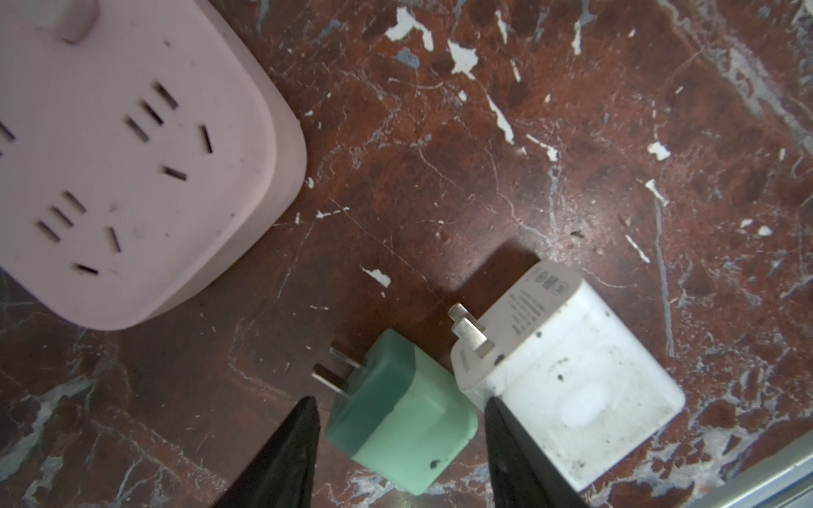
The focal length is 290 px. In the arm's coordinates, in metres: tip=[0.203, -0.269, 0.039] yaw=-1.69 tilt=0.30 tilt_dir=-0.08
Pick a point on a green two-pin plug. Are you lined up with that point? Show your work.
Green two-pin plug: at (400, 413)
Spot straight below the gripper: (402, 401)
Gap right in the image ≈ -0.002 m
Gap up in the image ≈ -0.004 m
Image right, in the arm's axes = (cos(yaw), sin(yaw)) = (cos(-1.69), sin(-1.69)) = (-0.119, -0.993)
Image up, in the arm's axes = (-sin(yaw), cos(yaw)) = (0.993, -0.119)
Move = gap right × image right + gap up × image up = -0.002 × (-0.119, -0.993) + (-0.004) × (0.993, -0.119) = (-0.004, 0.002) m
Target = tip + move = (0.203, -0.269) + (-0.004, 0.002) = (0.199, -0.267) m
Length of the move = √((-0.004)² + 0.002²) = 0.004 m
Lined up (within 0.02 m)? 0.004 < 0.02, so yes
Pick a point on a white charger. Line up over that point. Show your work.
White charger: at (568, 386)
Spot straight below the gripper: (402, 401)
Gap right in the image ≈ 0.054 m
Gap up in the image ≈ 0.010 m
Image right, in the arm's axes = (cos(yaw), sin(yaw)) = (cos(-1.69), sin(-1.69)) = (-0.119, -0.993)
Image up, in the arm's axes = (-sin(yaw), cos(yaw)) = (0.993, -0.119)
Move = gap right × image right + gap up × image up = 0.054 × (-0.119, -0.993) + 0.010 × (0.993, -0.119) = (0.004, -0.055) m
Target = tip + move = (0.203, -0.269) + (0.004, -0.055) = (0.207, -0.324) m
Length of the move = √(0.004² + (-0.055)²) = 0.055 m
Lined up to begin with (within 0.02 m)? 0.055 ≥ 0.02, so no
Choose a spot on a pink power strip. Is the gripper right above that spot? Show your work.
Pink power strip: at (131, 153)
Spot straight below the gripper: (402, 401)
Gap right in the image ≈ -0.078 m
Gap up in the image ≈ 0.078 m
Image right, in the arm's axes = (cos(yaw), sin(yaw)) = (cos(-1.69), sin(-1.69)) = (-0.119, -0.993)
Image up, in the arm's axes = (-sin(yaw), cos(yaw)) = (0.993, -0.119)
Move = gap right × image right + gap up × image up = -0.078 × (-0.119, -0.993) + 0.078 × (0.993, -0.119) = (0.087, 0.068) m
Target = tip + move = (0.203, -0.269) + (0.087, 0.068) = (0.290, -0.201) m
Length of the move = √(0.087² + 0.068²) = 0.110 m
Lined up (within 0.02 m)? 0.110 ≥ 0.02, so no
